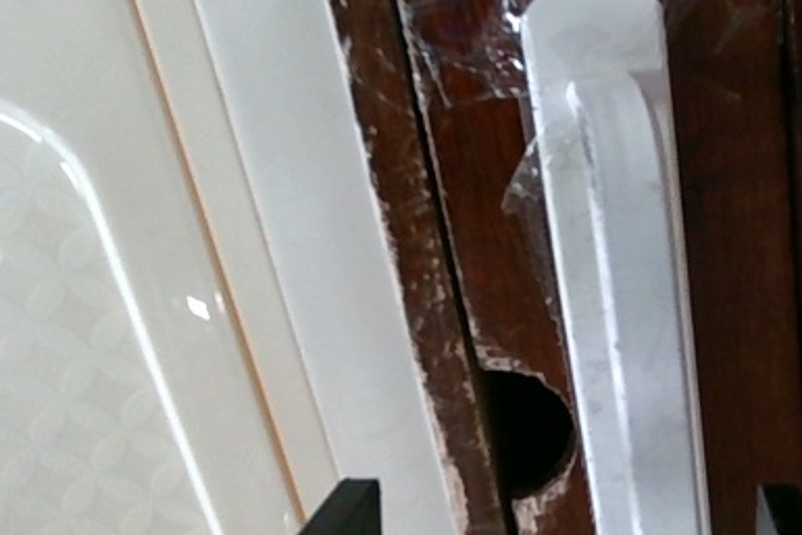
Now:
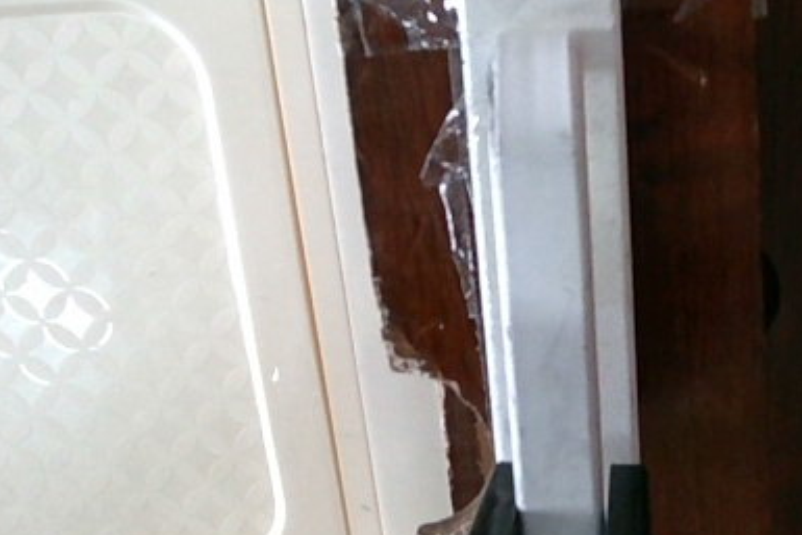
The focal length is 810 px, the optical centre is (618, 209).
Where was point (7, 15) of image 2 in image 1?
out of view
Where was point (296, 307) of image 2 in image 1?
[259, 454]
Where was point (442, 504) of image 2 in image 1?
out of view
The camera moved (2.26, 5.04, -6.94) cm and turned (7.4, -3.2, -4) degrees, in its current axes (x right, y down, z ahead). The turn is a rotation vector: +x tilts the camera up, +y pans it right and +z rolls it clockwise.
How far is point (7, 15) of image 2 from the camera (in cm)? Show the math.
Same point in image 1: out of view, so can't triangulate
Depth by eye ~ 24.7 cm
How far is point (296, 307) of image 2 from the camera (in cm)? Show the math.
Same point in image 1: (259, 454)
Lens distortion: small
With the camera's turn undone = (259, 454) rotated by (-7.4, 3.2, 4) degrees = (277, 541)
Parallax in y = 541 - 307 = 234 px
Pixels from centre = 541 - 209 = 332 px
Depth = (focal length * move down - pixels from centre * move ahead) / parallax = (810 * 5.04 - 332 * (-6.94)) / 234 = (4082.4 - (-2304.08)) / 234 = 6386.48 / 234 = 27.3 cm
